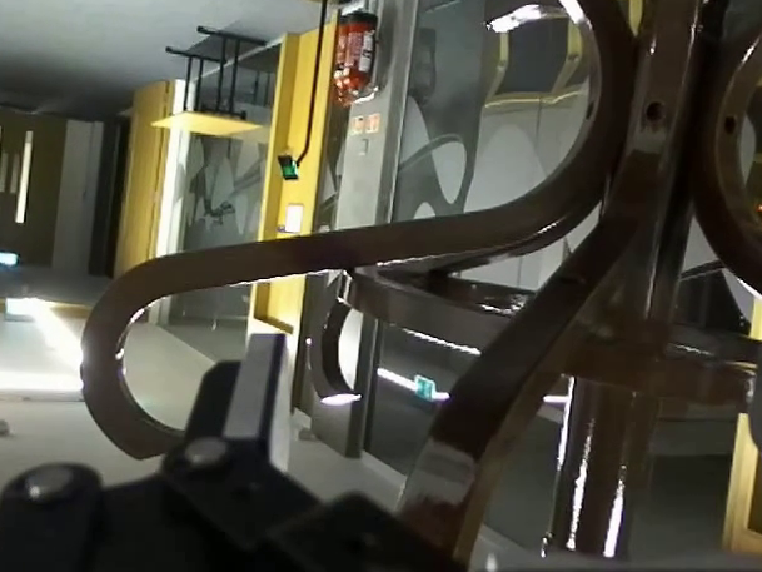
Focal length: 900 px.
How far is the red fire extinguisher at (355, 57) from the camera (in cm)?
574.8
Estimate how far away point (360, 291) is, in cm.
43.1
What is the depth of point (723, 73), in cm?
40.0
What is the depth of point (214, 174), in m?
7.527
